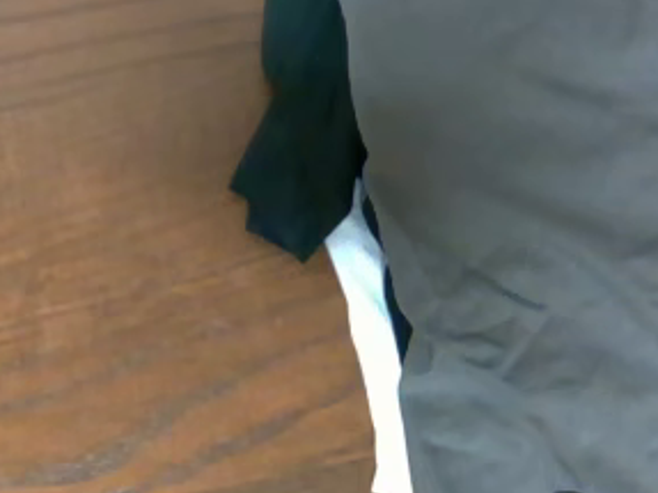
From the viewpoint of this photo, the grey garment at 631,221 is 29cm away.
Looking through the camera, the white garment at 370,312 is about 30cm away.
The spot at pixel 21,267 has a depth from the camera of 31cm.
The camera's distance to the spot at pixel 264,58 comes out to 35cm.
